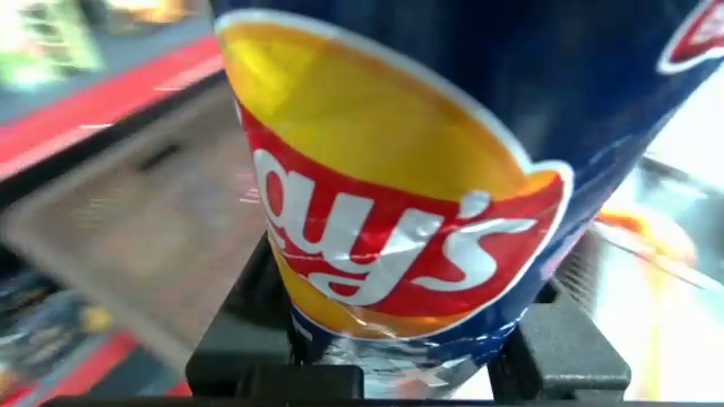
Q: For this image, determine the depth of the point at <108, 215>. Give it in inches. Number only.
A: 17.4
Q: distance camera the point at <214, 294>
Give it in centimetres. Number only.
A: 41.4
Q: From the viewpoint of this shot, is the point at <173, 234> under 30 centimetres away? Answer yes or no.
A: No.
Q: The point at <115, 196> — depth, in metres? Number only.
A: 0.444
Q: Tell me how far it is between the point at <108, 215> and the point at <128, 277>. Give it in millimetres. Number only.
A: 84
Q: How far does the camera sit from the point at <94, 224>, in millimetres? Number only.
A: 431
